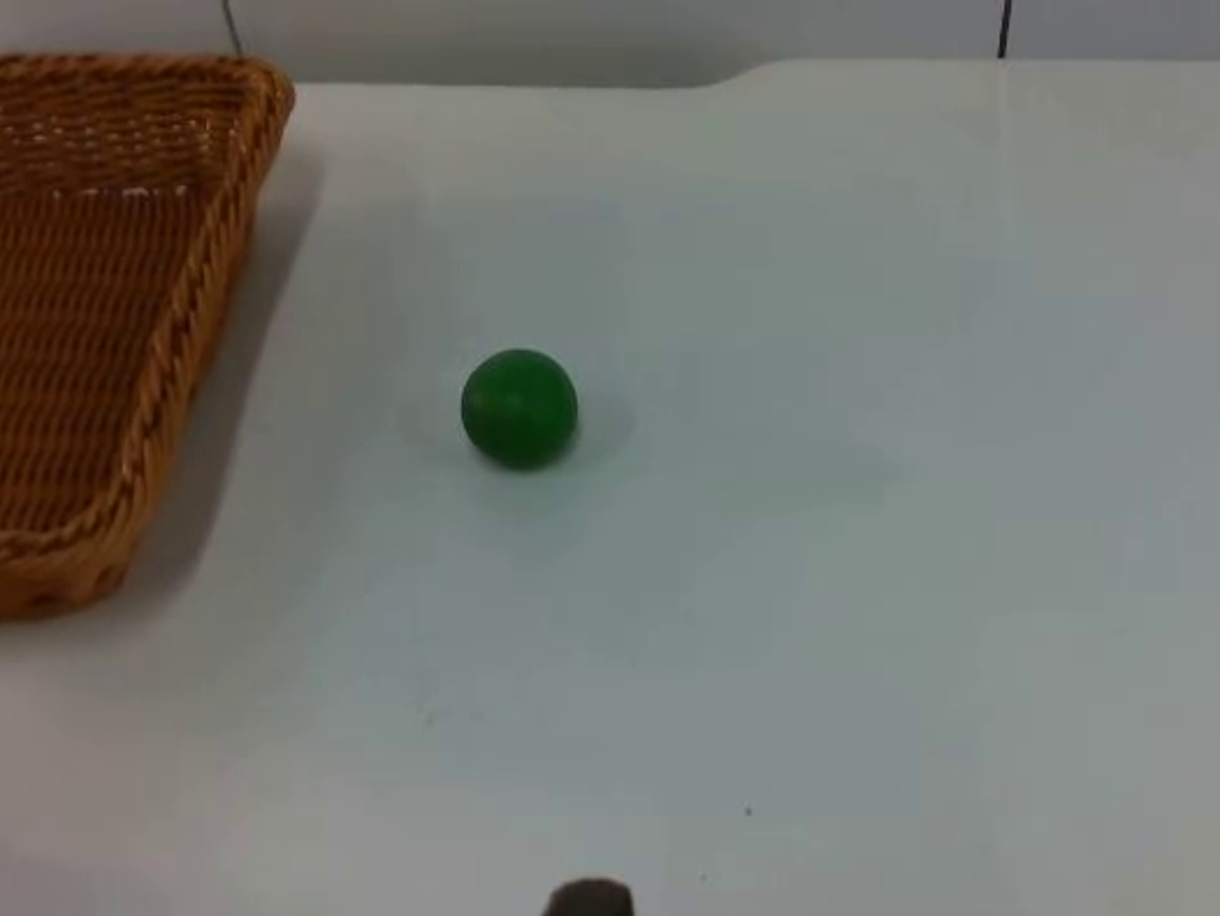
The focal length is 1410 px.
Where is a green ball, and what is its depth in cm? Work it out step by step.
Position in the image: (520, 404)
Endpoints: (519, 351), (519, 467)
Apparent size = 467 - 351 = 116 px
Real size ~ 4.4 cm
Distance = focal length * real size / apparent size = 1410 * 4.4 / 116 = 53.5 cm
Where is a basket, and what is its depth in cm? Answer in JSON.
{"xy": [107, 172], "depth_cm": 64.8}
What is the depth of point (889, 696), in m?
0.473
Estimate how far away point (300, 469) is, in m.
0.554
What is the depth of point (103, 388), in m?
0.566
